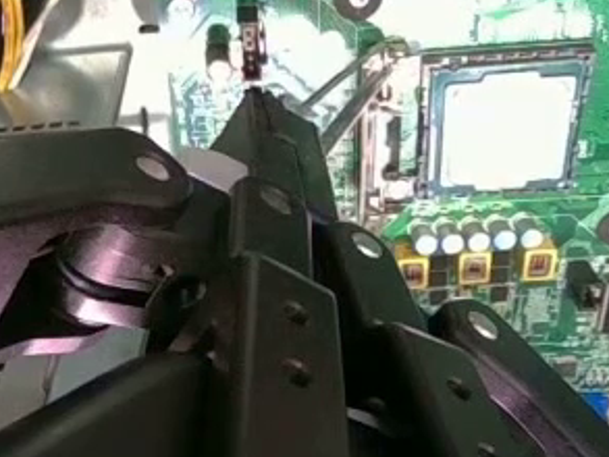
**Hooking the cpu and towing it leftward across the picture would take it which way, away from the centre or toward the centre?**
Toward the centre

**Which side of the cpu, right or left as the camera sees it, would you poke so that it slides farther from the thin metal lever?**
Left

